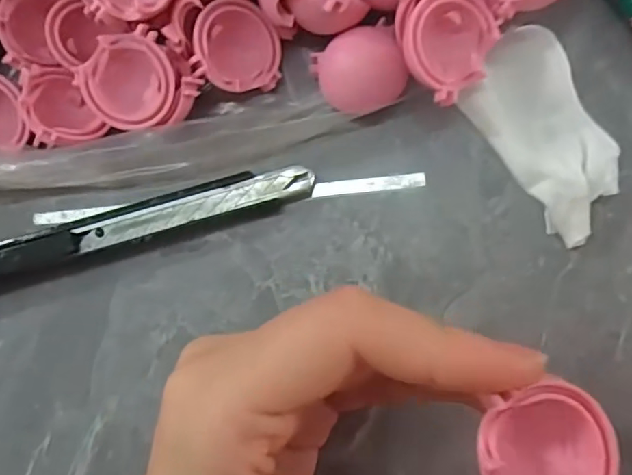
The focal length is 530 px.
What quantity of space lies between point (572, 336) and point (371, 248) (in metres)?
0.067

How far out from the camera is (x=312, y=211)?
7.05 inches

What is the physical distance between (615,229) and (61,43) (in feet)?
0.620

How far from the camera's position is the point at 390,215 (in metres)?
0.176

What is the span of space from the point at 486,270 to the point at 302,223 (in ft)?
0.202

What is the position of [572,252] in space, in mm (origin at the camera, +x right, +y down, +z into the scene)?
(81, 5, 170)

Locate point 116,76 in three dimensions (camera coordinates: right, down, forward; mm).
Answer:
(-66, -53, 169)

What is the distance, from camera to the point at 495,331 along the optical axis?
17.0cm

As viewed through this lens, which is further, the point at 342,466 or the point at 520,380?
the point at 342,466

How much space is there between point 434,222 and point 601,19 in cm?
8.6

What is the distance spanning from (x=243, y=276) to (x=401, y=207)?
58mm

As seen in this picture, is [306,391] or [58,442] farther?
[58,442]

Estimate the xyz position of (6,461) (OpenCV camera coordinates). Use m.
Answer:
(-0.107, 0.078, 0.181)

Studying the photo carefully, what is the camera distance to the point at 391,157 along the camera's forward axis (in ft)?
0.585

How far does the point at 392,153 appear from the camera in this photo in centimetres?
17.8

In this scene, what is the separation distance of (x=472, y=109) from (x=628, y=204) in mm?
57

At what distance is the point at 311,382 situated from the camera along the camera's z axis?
0.110 m

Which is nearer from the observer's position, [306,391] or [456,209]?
[306,391]

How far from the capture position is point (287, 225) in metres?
0.179

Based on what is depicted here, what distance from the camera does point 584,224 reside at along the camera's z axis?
164 millimetres

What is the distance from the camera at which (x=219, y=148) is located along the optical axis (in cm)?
17.8
